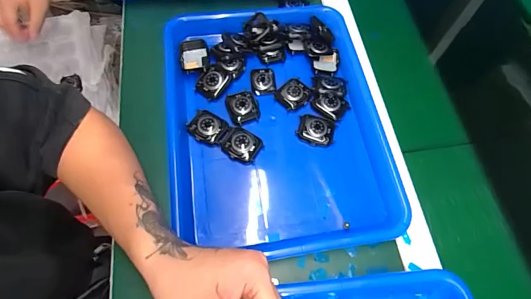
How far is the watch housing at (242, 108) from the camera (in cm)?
43.7
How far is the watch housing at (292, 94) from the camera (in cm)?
45.3
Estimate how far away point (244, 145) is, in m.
0.41
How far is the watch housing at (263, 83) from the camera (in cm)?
46.3
